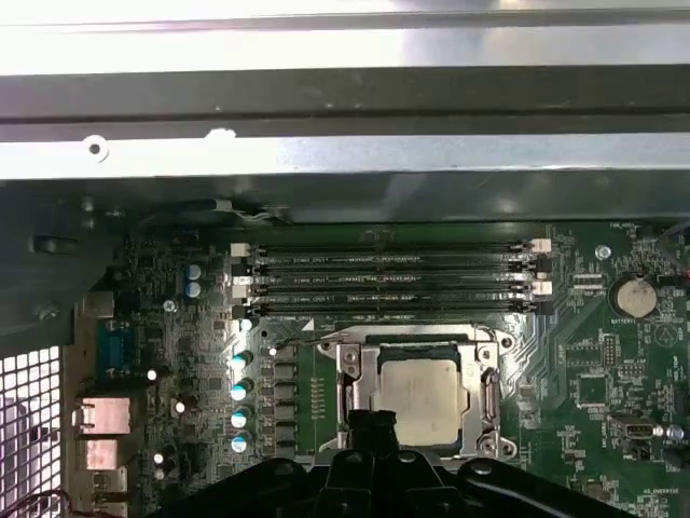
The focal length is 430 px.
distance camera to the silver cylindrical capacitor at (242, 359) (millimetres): 215
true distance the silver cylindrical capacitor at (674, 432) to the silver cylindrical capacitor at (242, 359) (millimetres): 226
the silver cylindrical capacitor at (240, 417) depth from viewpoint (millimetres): 215
